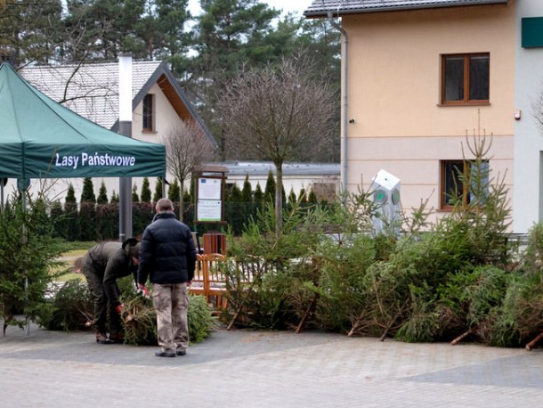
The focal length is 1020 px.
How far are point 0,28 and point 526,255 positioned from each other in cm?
1305

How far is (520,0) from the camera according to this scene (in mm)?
29117

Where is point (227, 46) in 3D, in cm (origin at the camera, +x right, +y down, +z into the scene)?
(-281, -1002, 6484)

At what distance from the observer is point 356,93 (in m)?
31.4

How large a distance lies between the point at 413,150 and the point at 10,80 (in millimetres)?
17888

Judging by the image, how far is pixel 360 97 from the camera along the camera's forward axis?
31356mm

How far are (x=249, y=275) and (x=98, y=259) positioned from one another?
2.18m

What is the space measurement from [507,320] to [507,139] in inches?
733

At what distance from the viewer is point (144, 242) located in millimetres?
11355

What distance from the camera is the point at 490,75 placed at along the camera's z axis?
29561 millimetres

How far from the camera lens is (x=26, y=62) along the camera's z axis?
2419 centimetres

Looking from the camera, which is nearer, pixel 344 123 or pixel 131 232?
pixel 131 232

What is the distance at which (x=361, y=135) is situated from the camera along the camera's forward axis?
3151cm

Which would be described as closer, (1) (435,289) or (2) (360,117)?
(1) (435,289)

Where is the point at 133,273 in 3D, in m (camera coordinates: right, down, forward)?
(-1.67, 0.84, 12.33)

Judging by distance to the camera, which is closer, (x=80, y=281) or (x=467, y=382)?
(x=467, y=382)

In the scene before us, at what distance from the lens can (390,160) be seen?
31.0m

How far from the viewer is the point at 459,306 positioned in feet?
40.4

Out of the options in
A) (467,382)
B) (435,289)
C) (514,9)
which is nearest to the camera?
(467,382)

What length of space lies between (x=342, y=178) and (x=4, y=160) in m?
19.6

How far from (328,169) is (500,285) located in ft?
142

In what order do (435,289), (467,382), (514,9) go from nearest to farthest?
1. (467,382)
2. (435,289)
3. (514,9)

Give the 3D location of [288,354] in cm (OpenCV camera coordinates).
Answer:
(20, 170, 1146)
